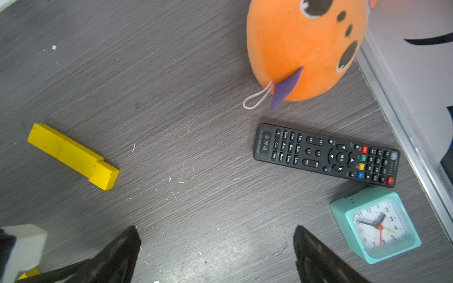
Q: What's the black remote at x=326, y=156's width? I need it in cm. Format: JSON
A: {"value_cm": 4.2}
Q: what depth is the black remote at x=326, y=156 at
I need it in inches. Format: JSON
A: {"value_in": 7.6}
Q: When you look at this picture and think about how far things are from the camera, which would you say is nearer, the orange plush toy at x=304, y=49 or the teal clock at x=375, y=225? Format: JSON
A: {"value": "orange plush toy"}
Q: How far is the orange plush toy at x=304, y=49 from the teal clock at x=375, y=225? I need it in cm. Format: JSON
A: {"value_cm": 19.5}
